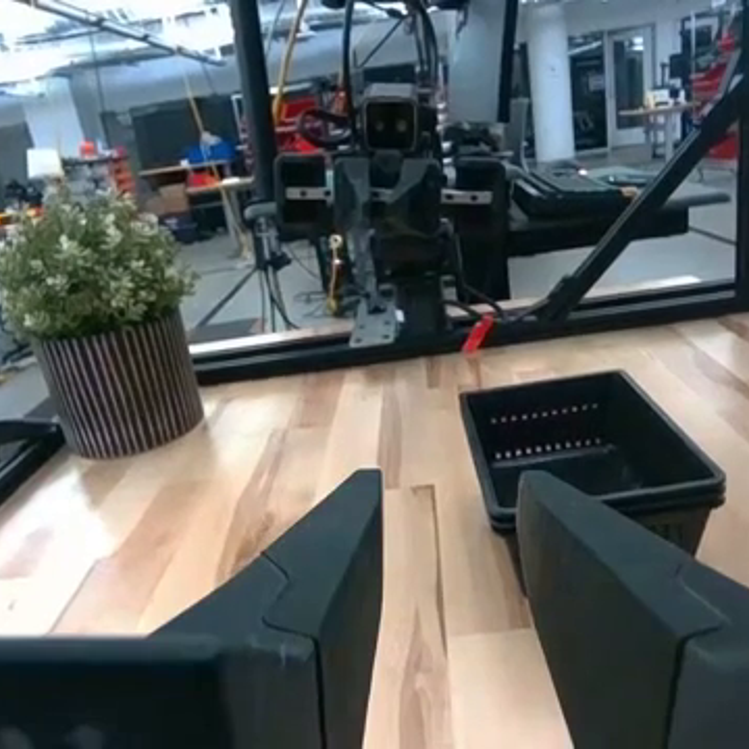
The plant pot is approximately 4.5 in in width.
Depth-wise, of the black basket at (577,427) and the plant pot, the nearer is the black basket.
Measured point to point, the plant pot at (119,373) and the black basket at (577,427) are 14.3 in apart.
